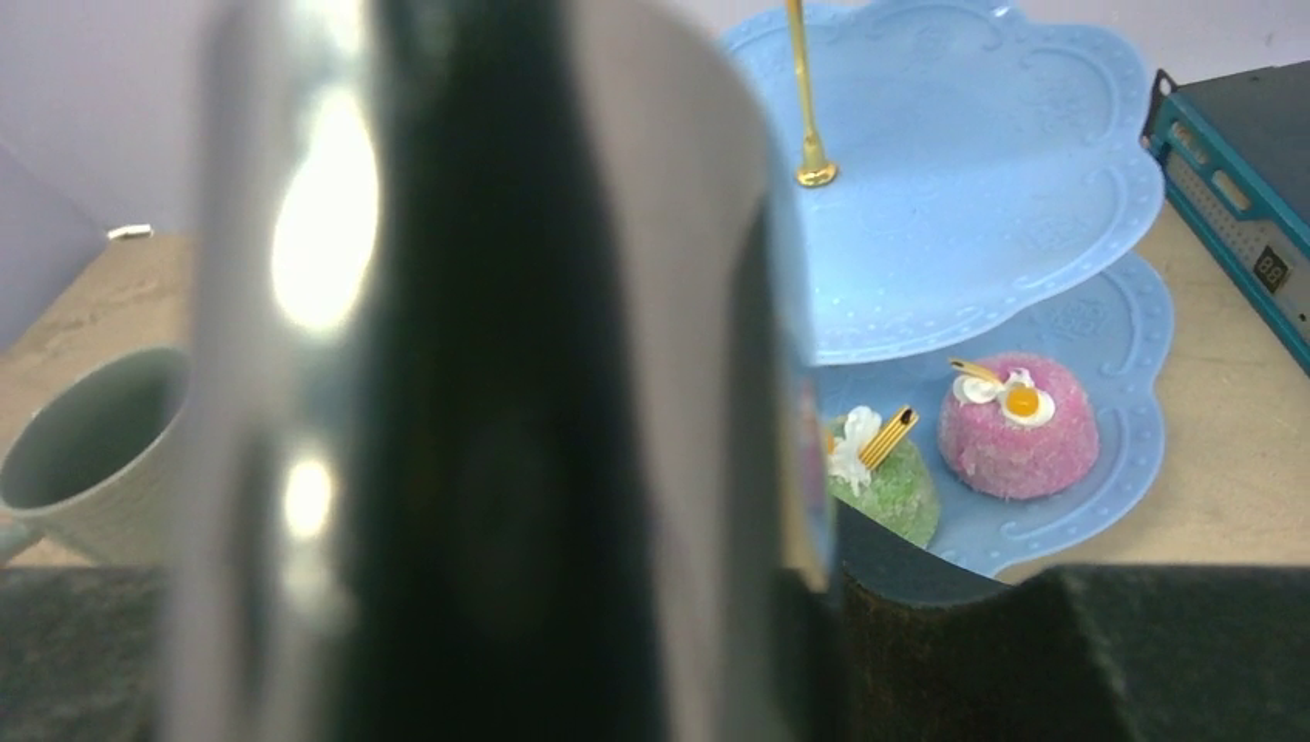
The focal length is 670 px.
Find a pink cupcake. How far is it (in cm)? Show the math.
Position in the image: (1017, 424)
Edge pixels: (1004, 355), (1028, 498)
Apparent span = √((1028 − 1004)² + (498 − 355)²) = 145 px
True span ≈ 5.3 cm
Distance from the camera = focal length × true span / apparent span = 670 × 5.3 / 145 = 24.5 cm
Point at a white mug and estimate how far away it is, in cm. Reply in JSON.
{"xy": [88, 459], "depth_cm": 31.6}
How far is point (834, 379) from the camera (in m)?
0.30
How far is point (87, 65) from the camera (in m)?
0.49
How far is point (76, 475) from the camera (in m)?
0.31
